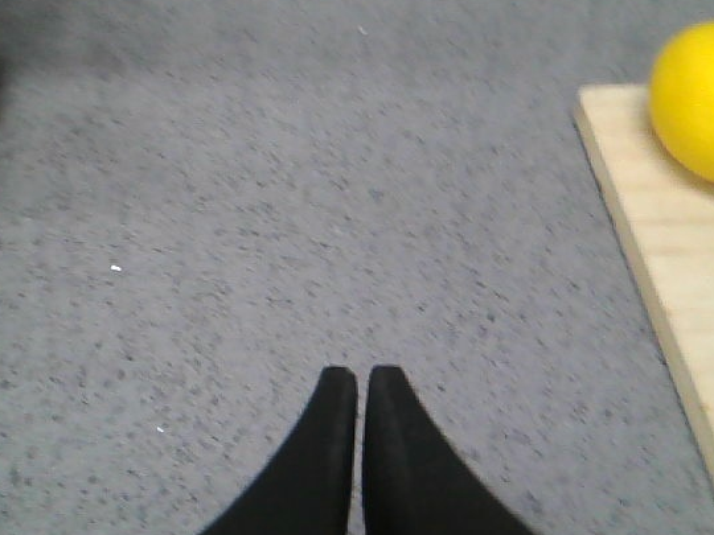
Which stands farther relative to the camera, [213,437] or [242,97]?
[242,97]

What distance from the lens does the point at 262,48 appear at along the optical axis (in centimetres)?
42.8

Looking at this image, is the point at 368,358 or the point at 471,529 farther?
the point at 368,358

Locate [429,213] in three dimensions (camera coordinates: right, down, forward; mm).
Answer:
(38, -29, 346)

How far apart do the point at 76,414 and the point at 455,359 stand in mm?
165

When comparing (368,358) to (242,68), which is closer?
(368,358)

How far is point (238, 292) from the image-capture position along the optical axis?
31.8cm

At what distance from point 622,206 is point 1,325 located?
303mm

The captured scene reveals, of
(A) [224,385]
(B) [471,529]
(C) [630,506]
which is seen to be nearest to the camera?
(B) [471,529]

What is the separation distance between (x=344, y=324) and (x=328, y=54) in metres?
0.205

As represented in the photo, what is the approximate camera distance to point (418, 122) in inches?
15.22

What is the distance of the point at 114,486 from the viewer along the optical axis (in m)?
0.266

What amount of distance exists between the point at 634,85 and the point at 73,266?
1.128 ft

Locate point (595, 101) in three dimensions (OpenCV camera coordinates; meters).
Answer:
(0.136, -0.095, 0.368)

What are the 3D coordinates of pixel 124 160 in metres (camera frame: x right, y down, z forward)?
(-0.131, -0.061, 0.369)

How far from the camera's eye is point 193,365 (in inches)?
11.64

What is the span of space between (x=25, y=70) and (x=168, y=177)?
0.461ft

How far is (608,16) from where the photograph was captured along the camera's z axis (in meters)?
0.446

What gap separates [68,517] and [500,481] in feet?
0.550

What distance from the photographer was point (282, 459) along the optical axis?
3.35 inches

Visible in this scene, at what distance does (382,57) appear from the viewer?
0.422 meters

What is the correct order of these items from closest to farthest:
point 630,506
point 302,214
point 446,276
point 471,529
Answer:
point 471,529, point 630,506, point 446,276, point 302,214

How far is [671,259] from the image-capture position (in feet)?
1.001
